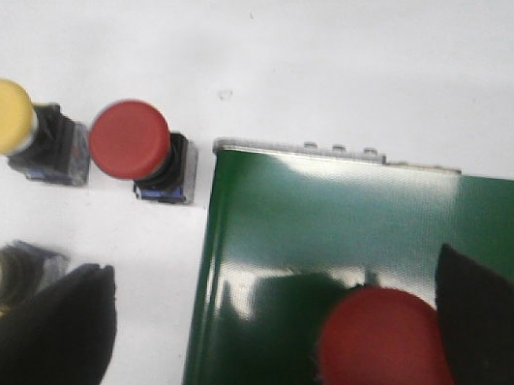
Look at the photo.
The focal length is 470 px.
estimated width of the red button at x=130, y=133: 4 cm
